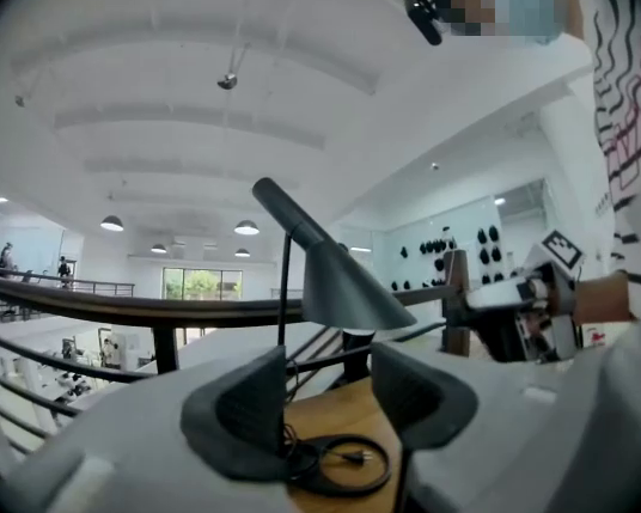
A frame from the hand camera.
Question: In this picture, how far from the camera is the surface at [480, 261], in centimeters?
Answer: 255.3 cm.

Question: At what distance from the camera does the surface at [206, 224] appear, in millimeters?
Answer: 5493 mm.

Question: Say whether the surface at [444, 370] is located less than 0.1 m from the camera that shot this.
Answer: Yes.

